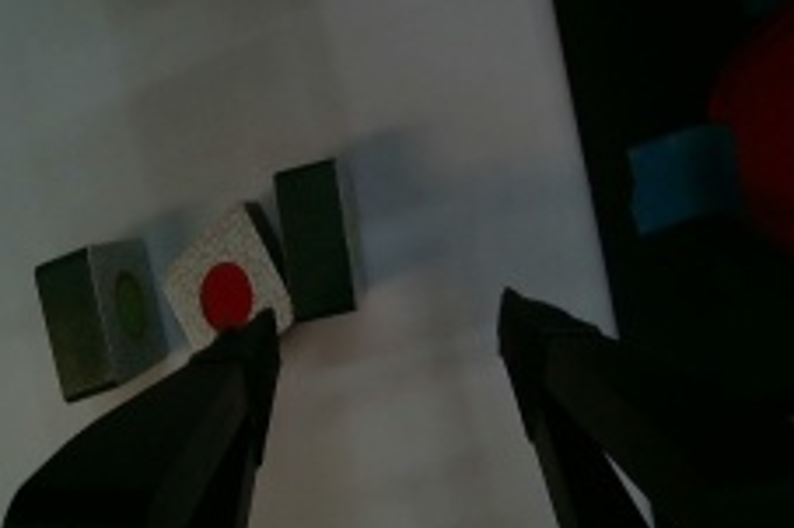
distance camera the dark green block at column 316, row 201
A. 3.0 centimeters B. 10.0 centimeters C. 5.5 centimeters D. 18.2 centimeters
D
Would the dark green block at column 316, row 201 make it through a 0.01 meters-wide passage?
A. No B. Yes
A
